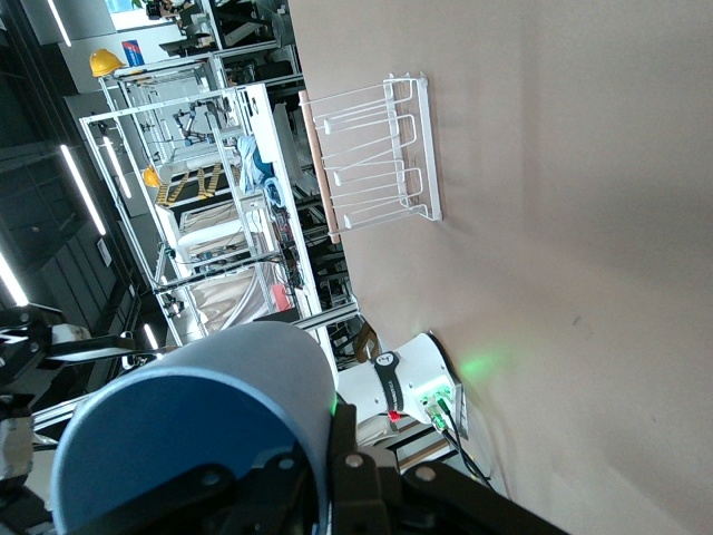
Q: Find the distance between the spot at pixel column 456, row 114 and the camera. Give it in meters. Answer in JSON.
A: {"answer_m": 0.610}
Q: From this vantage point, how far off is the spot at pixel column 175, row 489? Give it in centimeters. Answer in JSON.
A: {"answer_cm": 10.4}
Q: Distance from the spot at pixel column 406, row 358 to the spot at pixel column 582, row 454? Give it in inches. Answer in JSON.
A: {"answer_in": 16.9}
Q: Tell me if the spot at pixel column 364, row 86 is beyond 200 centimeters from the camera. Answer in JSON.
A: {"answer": false}
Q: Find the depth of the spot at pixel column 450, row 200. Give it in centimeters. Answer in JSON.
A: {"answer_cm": 70.7}
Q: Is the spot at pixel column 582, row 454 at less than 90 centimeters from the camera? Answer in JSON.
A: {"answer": true}
